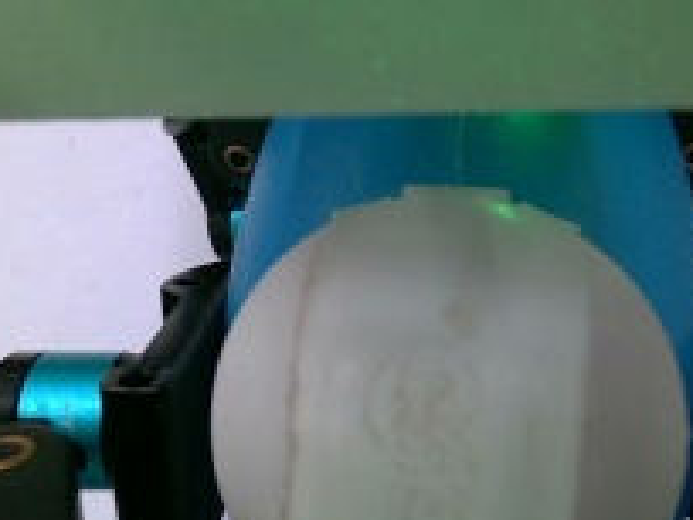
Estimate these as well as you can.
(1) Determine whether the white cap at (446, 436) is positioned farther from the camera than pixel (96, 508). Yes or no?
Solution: No
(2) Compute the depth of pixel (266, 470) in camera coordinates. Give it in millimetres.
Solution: About 70mm
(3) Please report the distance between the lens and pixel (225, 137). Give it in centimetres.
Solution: About 14.4cm
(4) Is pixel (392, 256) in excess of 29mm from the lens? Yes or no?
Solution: Yes
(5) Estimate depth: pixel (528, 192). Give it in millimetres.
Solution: About 74mm
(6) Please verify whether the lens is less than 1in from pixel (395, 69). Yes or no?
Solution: No
